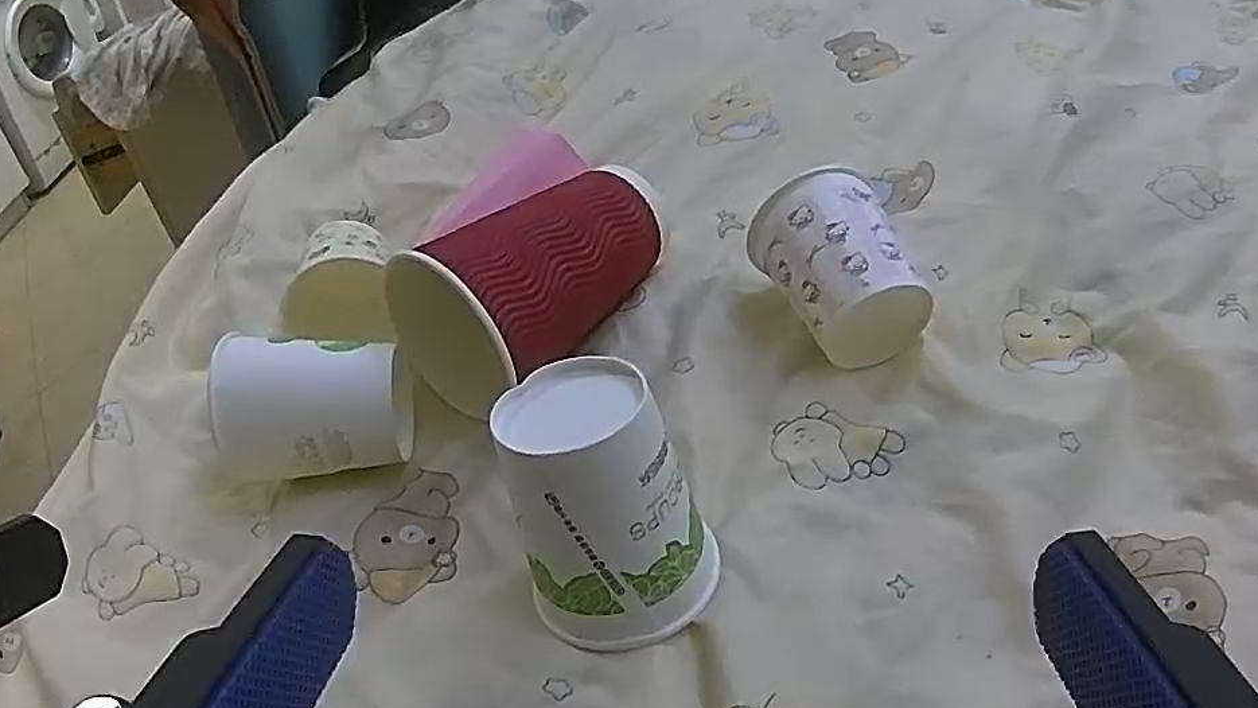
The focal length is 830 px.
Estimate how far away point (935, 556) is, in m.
0.28
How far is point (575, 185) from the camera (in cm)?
39.7
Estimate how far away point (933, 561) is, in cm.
27.7
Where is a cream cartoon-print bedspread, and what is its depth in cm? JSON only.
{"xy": [1223, 160], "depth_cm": 41.0}
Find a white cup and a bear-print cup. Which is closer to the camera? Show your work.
White cup: pixel (618, 543), depth ~ 25.0 cm
Bear-print cup: pixel (820, 240), depth ~ 35.2 cm
Depths: 25.0 < 35.2
Closer: white cup
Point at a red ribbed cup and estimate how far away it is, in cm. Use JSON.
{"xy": [506, 294], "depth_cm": 33.2}
